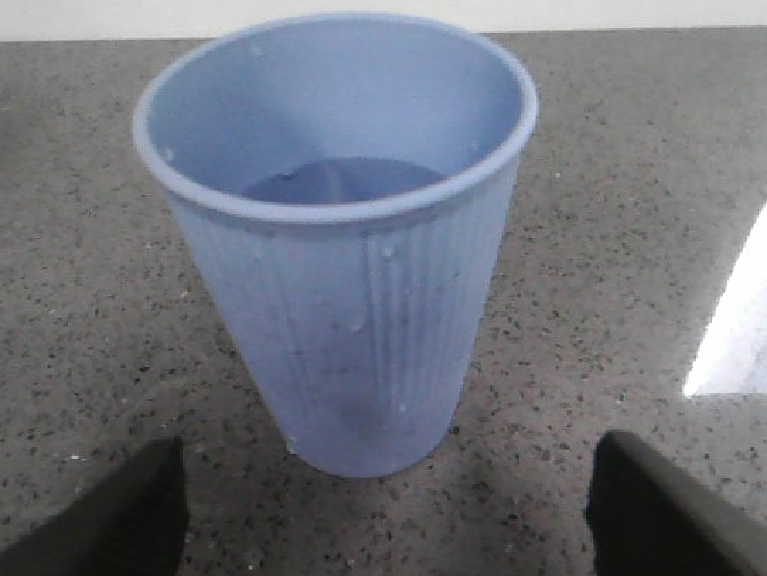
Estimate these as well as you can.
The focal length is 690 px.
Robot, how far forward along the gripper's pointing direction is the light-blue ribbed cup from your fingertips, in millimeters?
approx. 23 millimetres
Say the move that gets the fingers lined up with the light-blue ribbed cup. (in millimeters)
left by 9 millimetres, up by 27 millimetres
